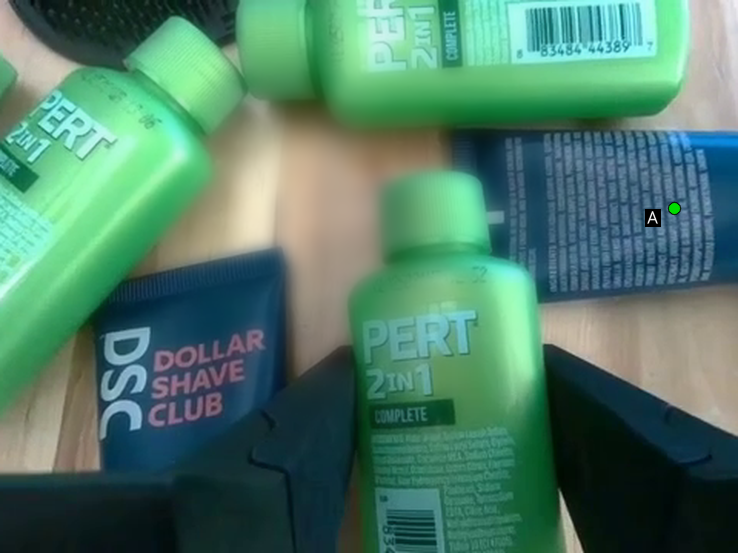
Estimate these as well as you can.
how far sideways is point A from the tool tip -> Should be 0.045 m right.
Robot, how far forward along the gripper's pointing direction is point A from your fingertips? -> About 0.005 m along the axis.
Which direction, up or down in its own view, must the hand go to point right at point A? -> In the picture, up.
